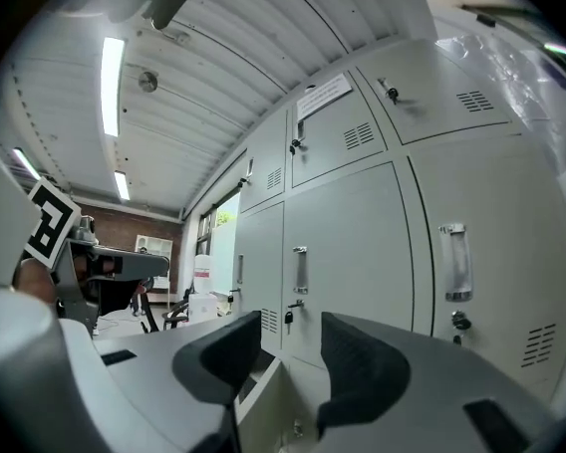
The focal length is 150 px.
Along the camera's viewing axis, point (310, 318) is 0.3 m out.
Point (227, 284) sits 2.2 m from the camera.
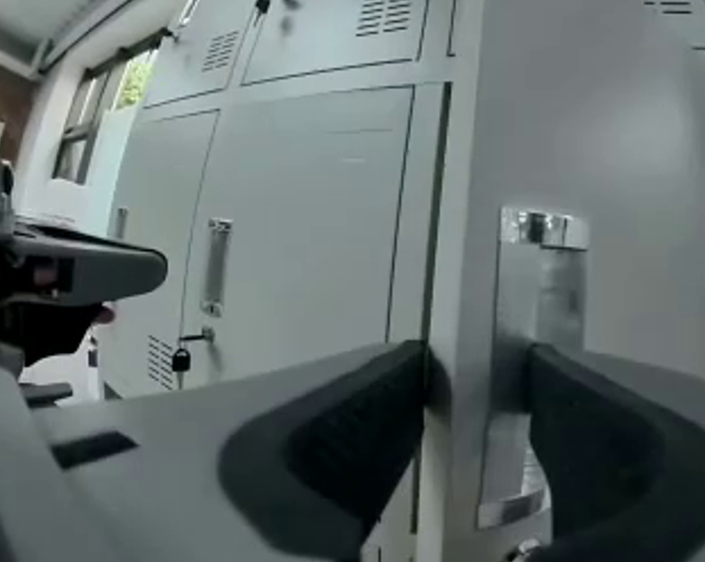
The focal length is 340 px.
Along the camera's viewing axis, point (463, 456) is 0.1 m out.
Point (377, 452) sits 0.1 m from the camera.
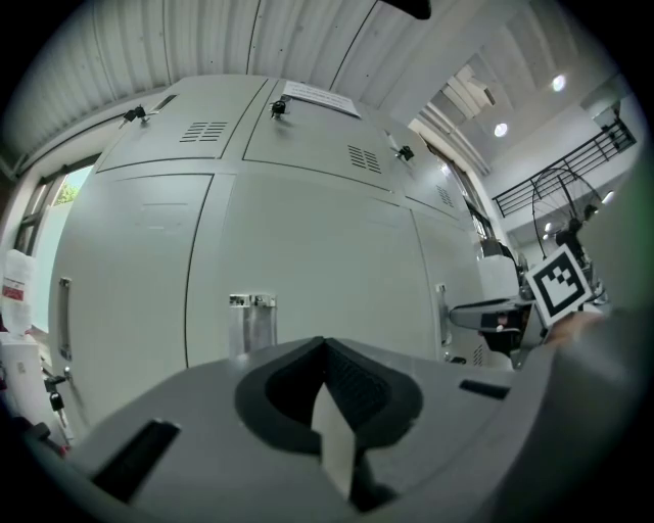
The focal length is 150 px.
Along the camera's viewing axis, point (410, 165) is 0.3 m out.
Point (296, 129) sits 0.2 m from the camera.
